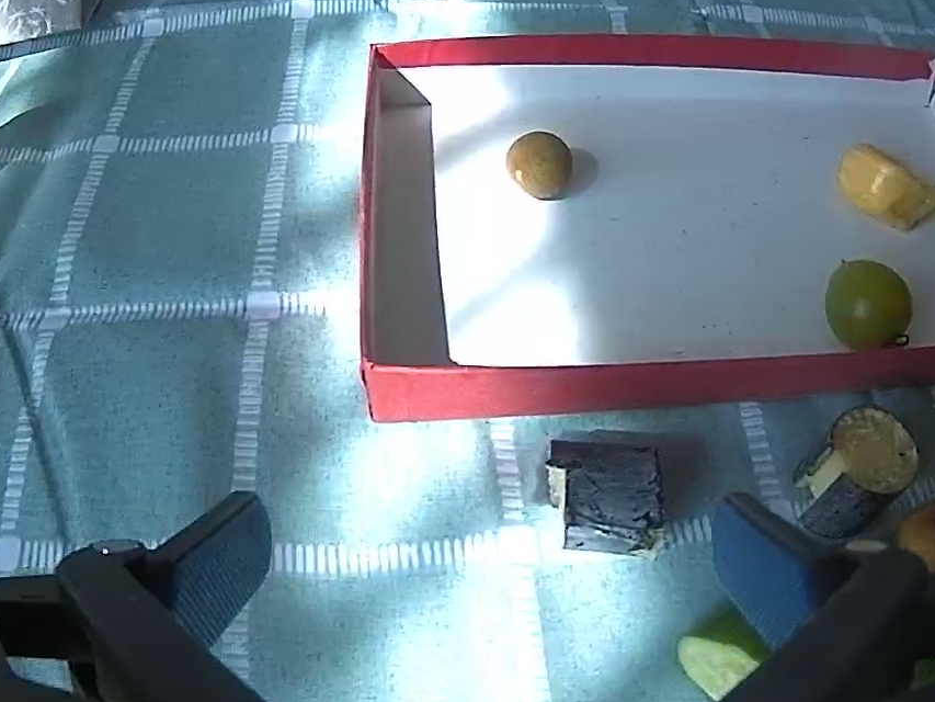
Gust hitting the dark eggplant chunk on its centre-facing side: would it move right or left in the photo?
right

In which direction, right or left, would the dark eggplant chunk travel across the frame if it were taken away from the middle?
right

